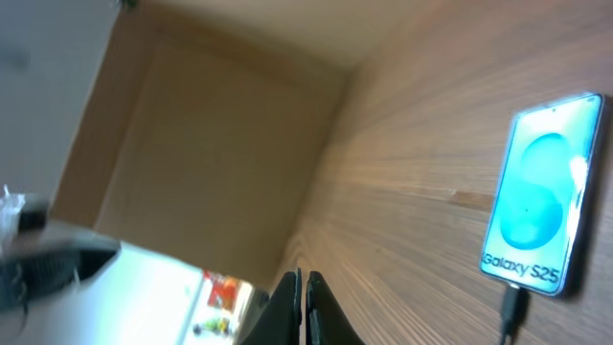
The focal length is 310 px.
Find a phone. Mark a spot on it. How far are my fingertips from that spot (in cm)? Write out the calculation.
Where the fingertips would meet: pixel (302, 285), depth ≈ 9.5 cm
Phone: pixel (539, 209), depth ≈ 22.8 cm
Ahead = object depth - fingertip depth = 22.8 - 9.5 = 13.3 cm
Right of the fingertips ≈ 17.5 cm
Down from the fingertips ≈ -0.7 cm
Straight-line distance = sqrt(ahead^2 + right^2 + down^2) = sqrt(13.3^2 + 17.5^2 + (-0.7)^2) = 22.0 cm
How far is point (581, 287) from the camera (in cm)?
19.1
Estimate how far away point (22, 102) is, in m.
2.100
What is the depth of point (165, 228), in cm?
98.7
